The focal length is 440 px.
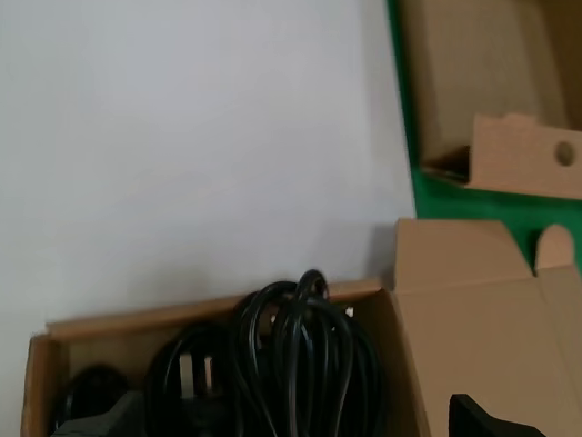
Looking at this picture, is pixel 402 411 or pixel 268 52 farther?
pixel 268 52

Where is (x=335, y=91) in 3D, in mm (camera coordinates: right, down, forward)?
(35, -100, 347)

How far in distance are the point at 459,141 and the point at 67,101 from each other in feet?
0.90

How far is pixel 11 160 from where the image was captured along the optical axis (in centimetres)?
25.6

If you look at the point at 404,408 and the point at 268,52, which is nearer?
the point at 404,408

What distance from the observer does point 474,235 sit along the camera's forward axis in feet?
1.10

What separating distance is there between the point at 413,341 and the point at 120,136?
0.23 metres

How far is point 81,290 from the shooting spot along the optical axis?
0.25 m

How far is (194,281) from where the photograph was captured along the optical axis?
272 mm

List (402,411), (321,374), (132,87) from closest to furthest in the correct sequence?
(321,374), (402,411), (132,87)

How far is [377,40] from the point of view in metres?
0.38

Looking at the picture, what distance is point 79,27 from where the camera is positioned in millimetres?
293

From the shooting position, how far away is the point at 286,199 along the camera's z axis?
30.7 cm

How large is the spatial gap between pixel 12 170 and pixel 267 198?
0.16 metres

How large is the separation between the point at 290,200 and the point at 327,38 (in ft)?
0.49

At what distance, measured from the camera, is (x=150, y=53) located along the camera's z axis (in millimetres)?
305

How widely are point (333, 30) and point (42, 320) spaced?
304 mm

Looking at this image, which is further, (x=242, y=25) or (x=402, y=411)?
(x=242, y=25)

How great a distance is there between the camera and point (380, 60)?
0.37 meters

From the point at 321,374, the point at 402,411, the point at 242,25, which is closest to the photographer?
the point at 321,374

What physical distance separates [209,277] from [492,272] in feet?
0.70

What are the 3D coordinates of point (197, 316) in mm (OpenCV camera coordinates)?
(-49, 51, 223)

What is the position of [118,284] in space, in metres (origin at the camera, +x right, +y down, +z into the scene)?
(-0.104, 0.039, 0.257)
